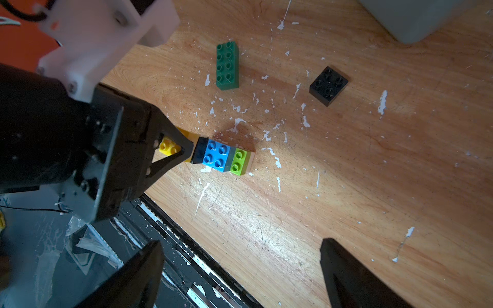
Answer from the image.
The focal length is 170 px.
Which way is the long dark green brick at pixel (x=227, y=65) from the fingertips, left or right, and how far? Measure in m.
0.024 meters to the left to line up with the long dark green brick at pixel (x=227, y=65).
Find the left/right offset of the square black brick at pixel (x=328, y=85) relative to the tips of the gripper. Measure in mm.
107 millimeters to the right, more or less.
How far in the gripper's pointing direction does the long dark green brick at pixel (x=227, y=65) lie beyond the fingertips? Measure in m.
Still 0.230 meters.
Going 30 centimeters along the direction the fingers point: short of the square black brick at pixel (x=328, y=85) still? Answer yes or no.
No.
